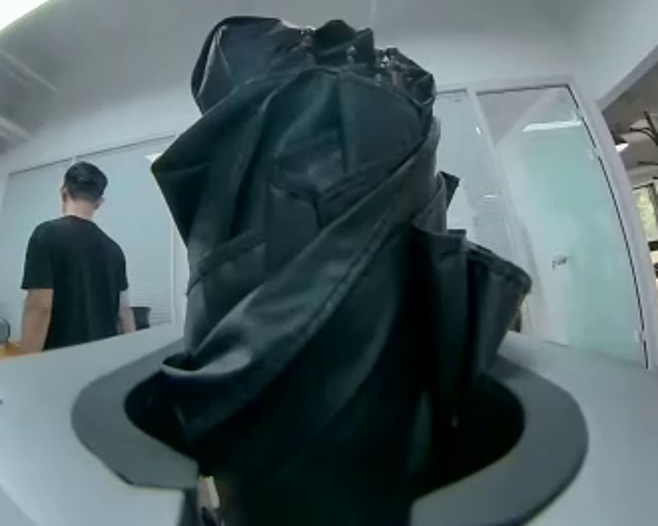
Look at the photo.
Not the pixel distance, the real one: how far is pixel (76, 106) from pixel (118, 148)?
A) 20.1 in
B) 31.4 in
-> B)
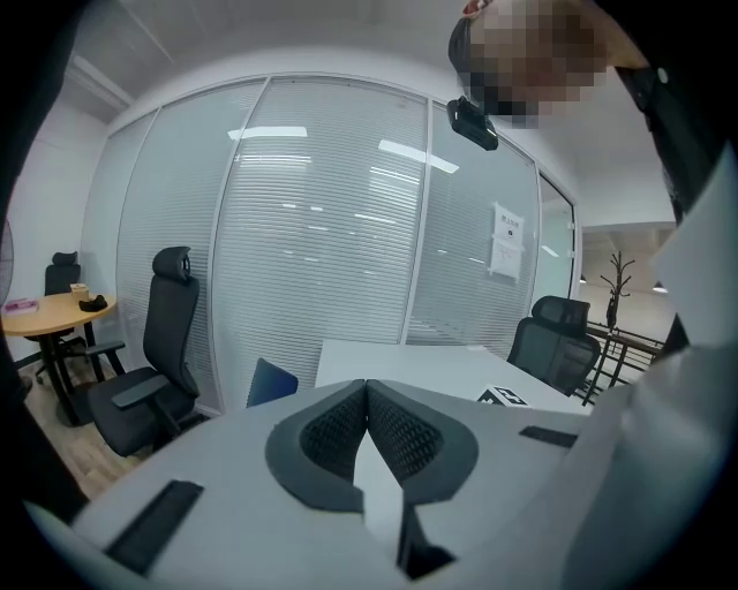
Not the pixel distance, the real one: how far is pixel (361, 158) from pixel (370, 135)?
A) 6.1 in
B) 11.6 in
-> A)
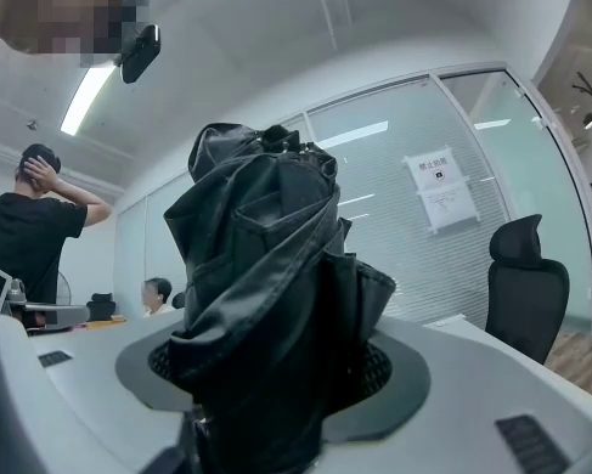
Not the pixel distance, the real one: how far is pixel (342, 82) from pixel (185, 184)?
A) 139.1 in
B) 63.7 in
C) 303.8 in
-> B)
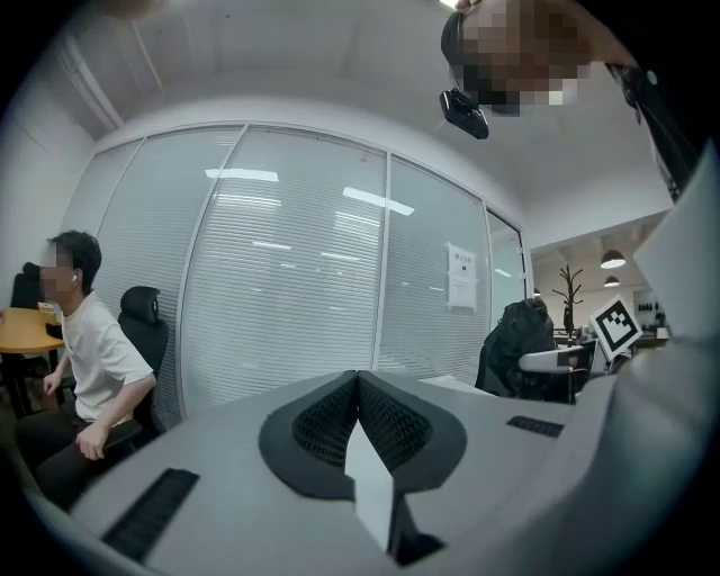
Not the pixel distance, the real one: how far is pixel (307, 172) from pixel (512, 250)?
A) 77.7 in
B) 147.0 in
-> A)
